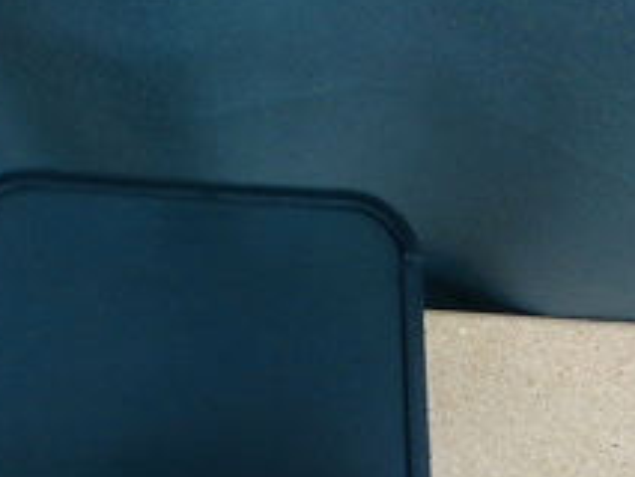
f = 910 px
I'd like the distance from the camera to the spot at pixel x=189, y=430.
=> 20.7cm.
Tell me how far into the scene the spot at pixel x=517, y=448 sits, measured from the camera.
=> 52.7cm.
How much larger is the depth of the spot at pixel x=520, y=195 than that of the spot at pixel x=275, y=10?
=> 11.0cm.
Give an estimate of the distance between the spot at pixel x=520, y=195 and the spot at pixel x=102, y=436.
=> 28.5cm.
